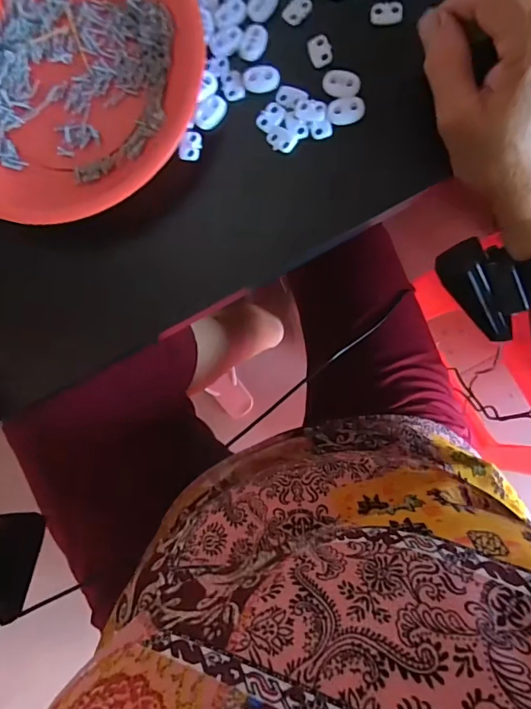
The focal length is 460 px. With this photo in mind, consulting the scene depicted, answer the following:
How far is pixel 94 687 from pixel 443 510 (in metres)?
0.171

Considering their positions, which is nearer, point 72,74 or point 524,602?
point 524,602

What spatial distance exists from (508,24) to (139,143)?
0.215m

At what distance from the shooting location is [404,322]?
0.517 meters

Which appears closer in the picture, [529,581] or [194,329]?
[529,581]

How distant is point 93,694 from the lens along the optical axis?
190 mm

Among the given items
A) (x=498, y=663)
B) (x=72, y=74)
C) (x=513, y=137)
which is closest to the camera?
(x=498, y=663)

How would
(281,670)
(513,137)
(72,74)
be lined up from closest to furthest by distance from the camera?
1. (281,670)
2. (513,137)
3. (72,74)

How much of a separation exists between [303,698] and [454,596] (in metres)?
0.068

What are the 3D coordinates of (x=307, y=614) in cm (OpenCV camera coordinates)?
(1.7, 10.7, 19.0)

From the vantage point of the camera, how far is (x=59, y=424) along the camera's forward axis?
0.409 meters

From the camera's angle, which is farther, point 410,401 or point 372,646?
point 410,401

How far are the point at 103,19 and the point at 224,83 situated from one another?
98 millimetres

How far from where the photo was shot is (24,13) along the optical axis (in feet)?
1.033

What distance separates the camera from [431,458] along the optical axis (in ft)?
1.247

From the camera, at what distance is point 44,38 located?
0.316 m

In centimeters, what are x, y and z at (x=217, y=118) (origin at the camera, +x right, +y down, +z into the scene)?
(-3.2, -15.3, 30.0)

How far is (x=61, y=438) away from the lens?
408mm

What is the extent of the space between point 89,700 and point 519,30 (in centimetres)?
35.1

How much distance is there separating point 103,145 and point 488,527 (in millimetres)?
319

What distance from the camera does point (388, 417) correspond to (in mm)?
443

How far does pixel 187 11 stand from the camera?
0.280 m

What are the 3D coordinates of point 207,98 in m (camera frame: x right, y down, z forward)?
(-0.037, -0.164, 0.296)
